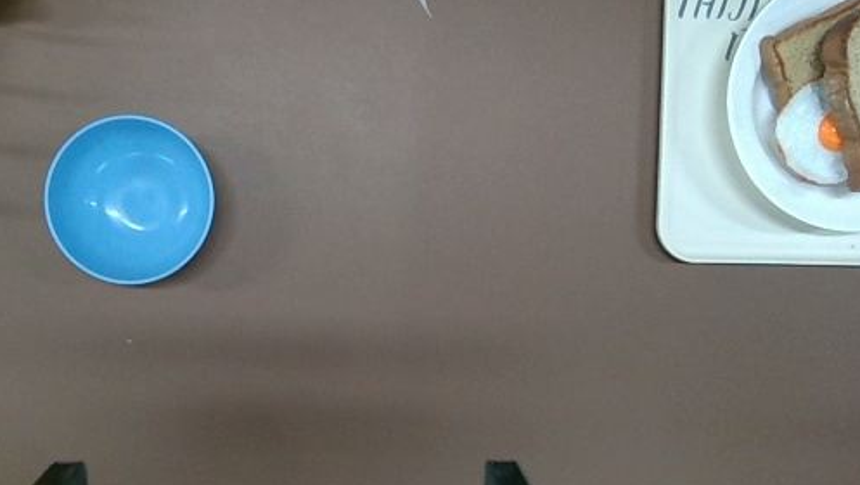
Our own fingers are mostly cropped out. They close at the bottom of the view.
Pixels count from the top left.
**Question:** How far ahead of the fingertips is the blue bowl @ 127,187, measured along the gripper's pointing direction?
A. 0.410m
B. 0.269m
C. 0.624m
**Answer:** A

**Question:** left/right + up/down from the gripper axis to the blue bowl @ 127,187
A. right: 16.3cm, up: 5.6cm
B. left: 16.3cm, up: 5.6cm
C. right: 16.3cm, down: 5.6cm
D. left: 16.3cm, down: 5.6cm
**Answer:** B

